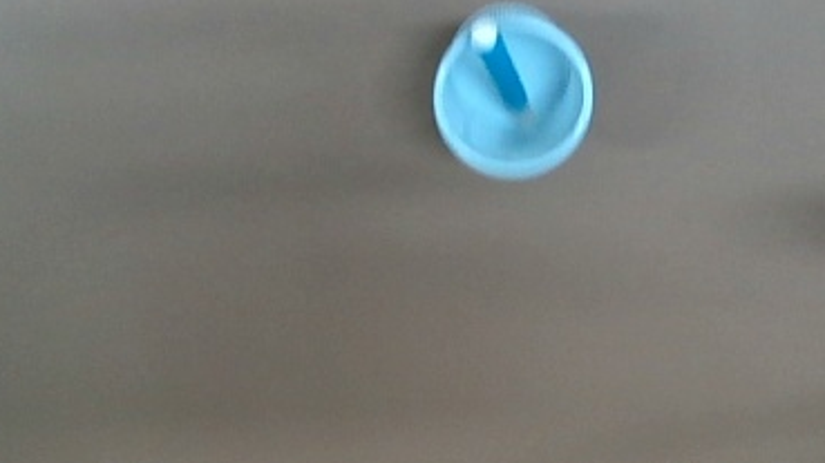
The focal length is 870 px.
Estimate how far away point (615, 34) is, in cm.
57.3
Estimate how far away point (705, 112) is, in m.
0.583
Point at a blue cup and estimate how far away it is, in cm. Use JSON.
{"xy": [501, 142], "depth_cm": 54.9}
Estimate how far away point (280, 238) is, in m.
0.632
